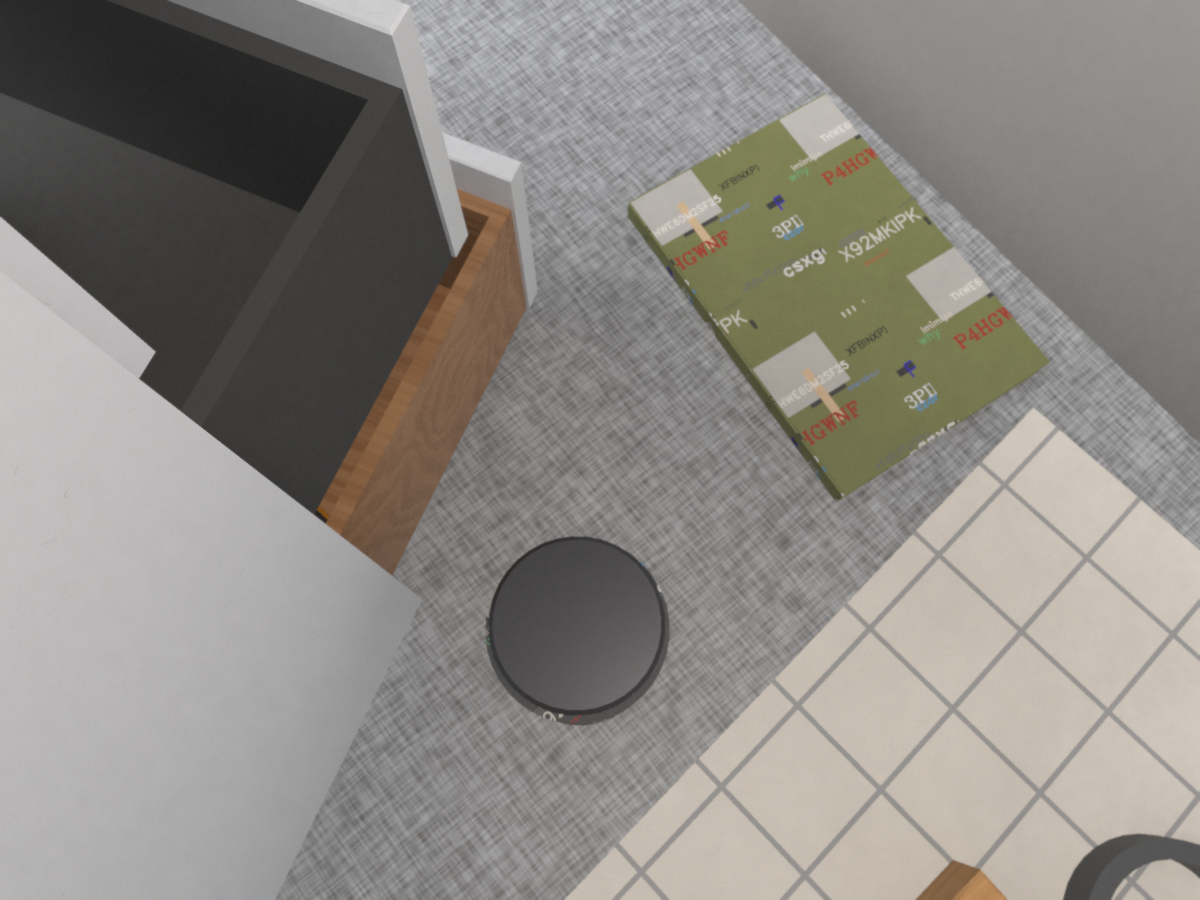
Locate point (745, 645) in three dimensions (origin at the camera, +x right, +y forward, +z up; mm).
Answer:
(80, 505, -108)

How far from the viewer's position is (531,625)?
39.1cm

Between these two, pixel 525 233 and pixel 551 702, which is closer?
pixel 551 702

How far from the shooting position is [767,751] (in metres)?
0.488

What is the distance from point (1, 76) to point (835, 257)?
438mm

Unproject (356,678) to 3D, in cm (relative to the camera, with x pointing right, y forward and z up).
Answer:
(-11.9, 44.7, -11.2)

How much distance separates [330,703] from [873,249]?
40.2 centimetres

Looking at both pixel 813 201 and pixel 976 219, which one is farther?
pixel 976 219

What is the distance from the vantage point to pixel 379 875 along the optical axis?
46.9 centimetres

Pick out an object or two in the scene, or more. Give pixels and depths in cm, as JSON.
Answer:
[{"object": "book", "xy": [834, 294], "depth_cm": 55.1}]

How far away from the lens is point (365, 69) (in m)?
0.291

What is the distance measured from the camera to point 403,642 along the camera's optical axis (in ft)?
1.653

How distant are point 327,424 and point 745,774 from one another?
0.293 m

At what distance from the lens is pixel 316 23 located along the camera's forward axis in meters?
0.279

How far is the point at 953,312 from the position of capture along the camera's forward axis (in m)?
0.548

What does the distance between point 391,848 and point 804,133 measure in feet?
1.595

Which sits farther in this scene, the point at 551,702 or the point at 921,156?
the point at 921,156

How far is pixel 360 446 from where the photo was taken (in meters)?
0.523
